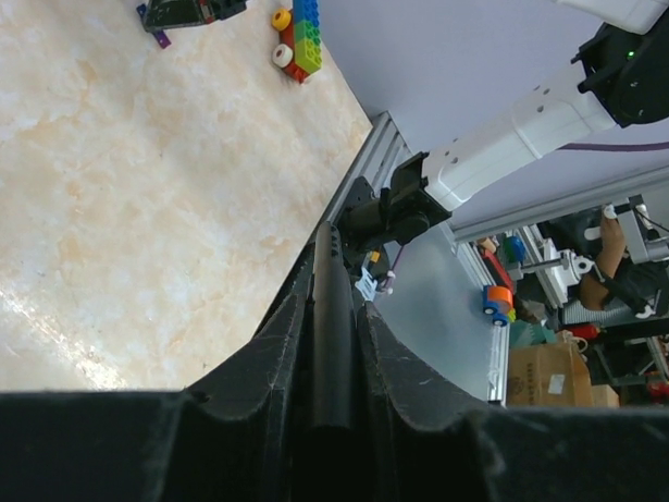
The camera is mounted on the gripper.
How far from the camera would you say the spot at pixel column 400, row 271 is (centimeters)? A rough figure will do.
around 76 centimeters
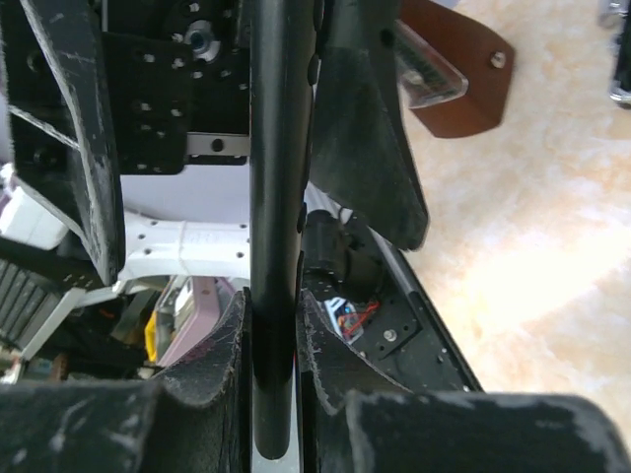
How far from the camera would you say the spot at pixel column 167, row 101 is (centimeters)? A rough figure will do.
around 16 centimeters
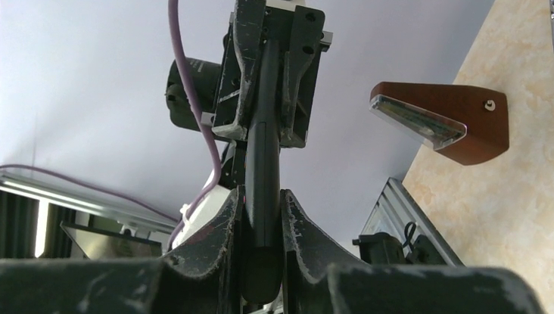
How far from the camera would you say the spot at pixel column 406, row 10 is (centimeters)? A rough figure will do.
around 66 centimeters
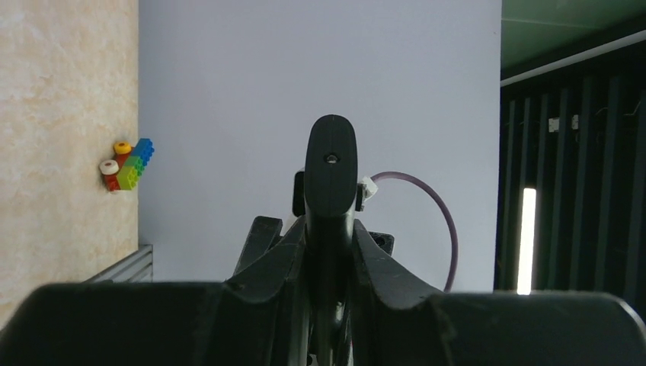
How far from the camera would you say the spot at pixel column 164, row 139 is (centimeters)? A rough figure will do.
around 80 centimeters
